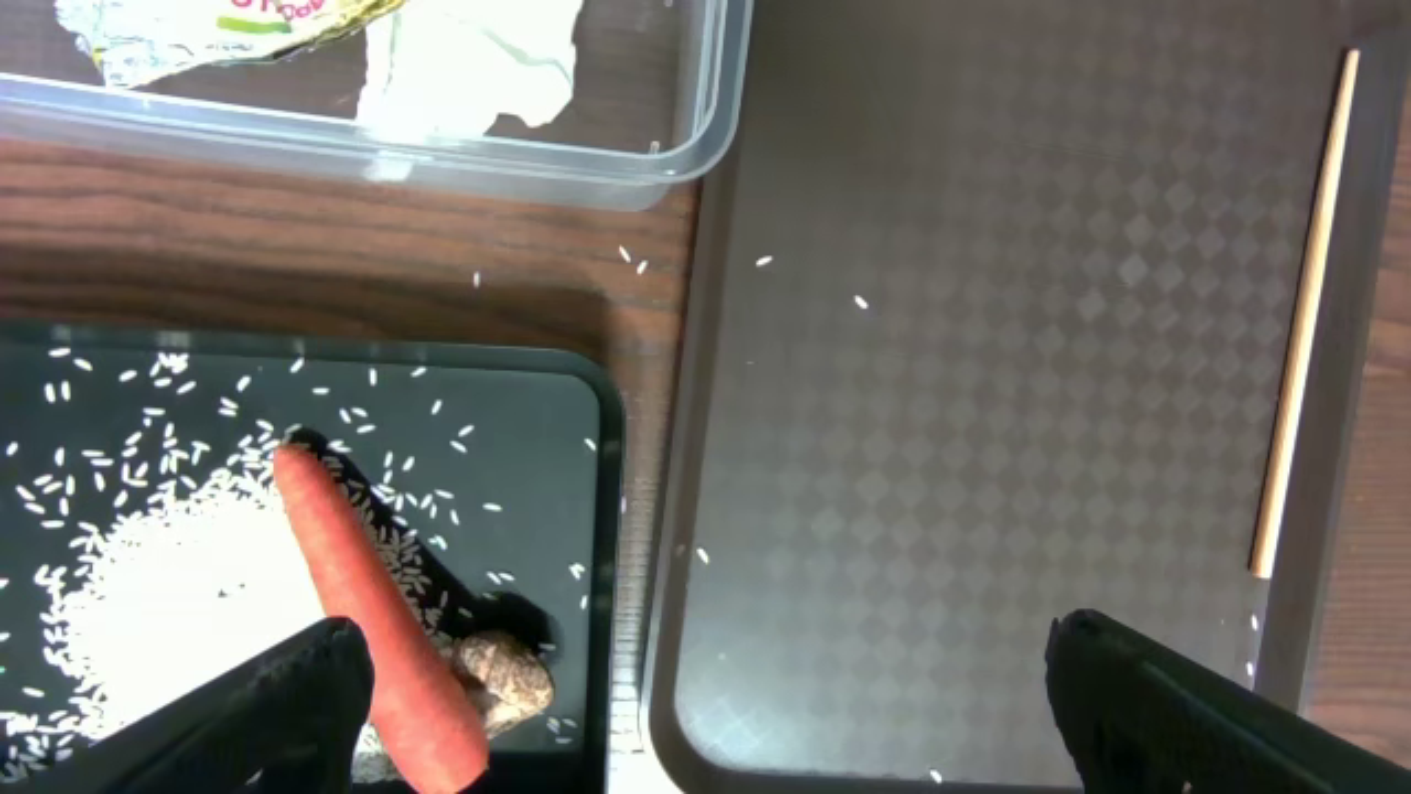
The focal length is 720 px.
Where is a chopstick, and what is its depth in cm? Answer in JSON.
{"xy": [1306, 320], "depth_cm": 32.6}
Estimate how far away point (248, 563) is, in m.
0.274
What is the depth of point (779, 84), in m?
0.292
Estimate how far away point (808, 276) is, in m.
0.297
